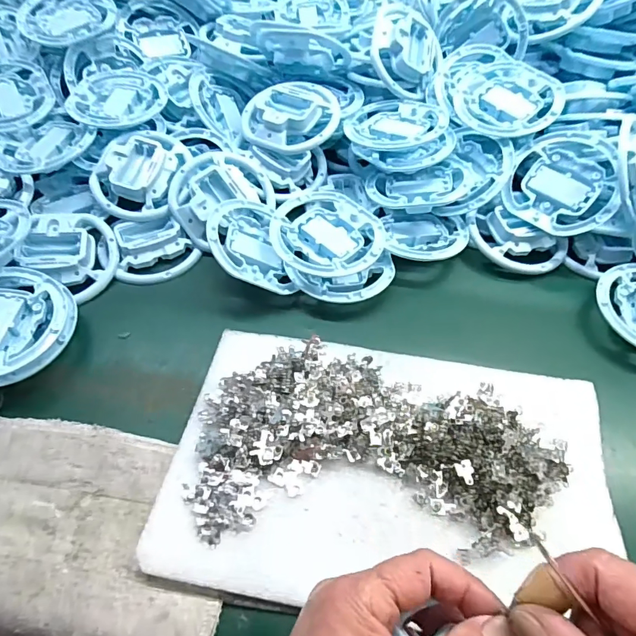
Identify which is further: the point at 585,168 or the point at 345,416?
the point at 585,168

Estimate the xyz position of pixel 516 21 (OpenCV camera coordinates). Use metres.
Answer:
(0.221, -0.329, 0.496)

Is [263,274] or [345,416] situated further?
[263,274]

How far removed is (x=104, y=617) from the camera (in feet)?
0.87

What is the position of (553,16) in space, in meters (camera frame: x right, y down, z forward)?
(0.261, -0.333, 0.495)

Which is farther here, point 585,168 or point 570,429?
point 585,168

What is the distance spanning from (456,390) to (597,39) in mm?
448

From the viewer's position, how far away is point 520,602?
19.9 centimetres

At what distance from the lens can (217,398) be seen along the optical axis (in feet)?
1.12

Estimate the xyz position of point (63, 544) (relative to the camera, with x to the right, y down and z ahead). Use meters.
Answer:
(-0.164, 0.145, 0.287)

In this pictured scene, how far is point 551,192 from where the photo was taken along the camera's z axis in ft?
1.45

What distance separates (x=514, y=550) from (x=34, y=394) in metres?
0.37

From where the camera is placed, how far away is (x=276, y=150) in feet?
1.53

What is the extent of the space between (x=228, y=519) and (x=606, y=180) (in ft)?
1.45

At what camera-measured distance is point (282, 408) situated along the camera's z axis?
0.32 metres

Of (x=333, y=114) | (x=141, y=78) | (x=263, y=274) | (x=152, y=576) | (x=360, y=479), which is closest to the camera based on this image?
(x=152, y=576)

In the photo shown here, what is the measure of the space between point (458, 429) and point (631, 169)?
29.2cm

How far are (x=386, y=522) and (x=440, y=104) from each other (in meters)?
0.43

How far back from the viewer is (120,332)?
1.304 feet

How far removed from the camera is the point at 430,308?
0.43 metres

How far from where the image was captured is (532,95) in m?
0.47

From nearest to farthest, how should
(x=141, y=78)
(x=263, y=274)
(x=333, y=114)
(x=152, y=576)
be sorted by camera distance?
(x=152, y=576)
(x=263, y=274)
(x=333, y=114)
(x=141, y=78)
